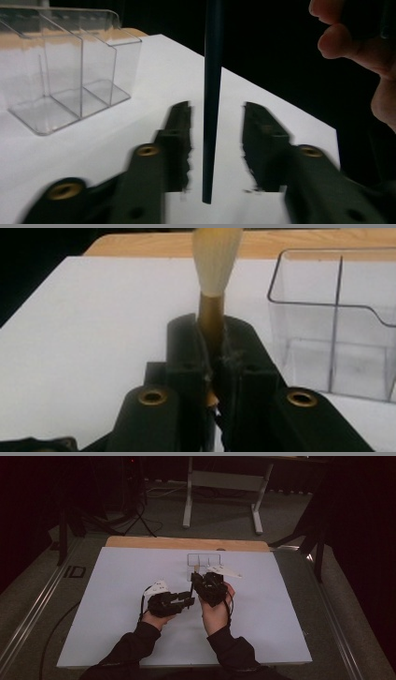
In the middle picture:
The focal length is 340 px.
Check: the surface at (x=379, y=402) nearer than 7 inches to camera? nope
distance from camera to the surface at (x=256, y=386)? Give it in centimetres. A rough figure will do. approx. 8 centimetres
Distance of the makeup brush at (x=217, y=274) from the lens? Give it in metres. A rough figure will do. approx. 0.08 metres
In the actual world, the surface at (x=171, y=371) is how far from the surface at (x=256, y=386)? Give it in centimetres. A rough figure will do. approx. 2 centimetres
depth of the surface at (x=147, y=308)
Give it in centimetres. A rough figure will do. approx. 42 centimetres
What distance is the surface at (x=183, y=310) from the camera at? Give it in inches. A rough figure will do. approx. 16 inches
